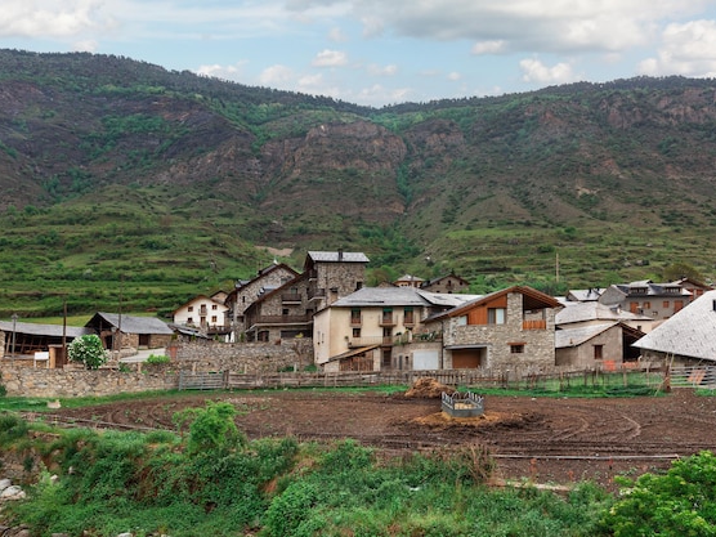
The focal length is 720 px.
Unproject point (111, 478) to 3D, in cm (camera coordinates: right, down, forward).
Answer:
(-761, 648, 2229)

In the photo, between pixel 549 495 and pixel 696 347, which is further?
pixel 696 347

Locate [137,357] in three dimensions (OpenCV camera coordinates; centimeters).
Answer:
(-1679, 677, 5491)

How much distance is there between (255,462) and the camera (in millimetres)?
20464

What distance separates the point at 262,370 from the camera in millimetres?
50640

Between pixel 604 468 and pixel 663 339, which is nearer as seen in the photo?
pixel 604 468

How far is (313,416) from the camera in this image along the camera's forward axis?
95.2 ft

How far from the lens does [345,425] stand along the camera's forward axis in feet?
86.8

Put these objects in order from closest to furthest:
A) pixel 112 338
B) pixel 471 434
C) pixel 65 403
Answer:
pixel 471 434 < pixel 65 403 < pixel 112 338

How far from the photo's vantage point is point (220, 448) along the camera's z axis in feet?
69.2

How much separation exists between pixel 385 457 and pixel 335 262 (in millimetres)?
40639

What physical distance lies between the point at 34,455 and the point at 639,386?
27.9 meters

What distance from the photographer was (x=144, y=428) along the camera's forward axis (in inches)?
1063

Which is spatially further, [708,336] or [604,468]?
[708,336]

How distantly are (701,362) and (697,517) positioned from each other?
2949 cm

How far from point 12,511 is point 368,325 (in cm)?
3018

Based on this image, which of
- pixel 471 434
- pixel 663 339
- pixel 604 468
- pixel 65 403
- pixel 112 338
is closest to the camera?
pixel 604 468

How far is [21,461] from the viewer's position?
25.9m

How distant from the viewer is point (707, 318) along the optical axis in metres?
43.1

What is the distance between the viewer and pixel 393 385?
40.7 meters

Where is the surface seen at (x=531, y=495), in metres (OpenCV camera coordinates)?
(3.93, 5.14, 16.16)

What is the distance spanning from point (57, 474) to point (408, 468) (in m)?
12.9

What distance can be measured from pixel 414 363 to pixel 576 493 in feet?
100.0
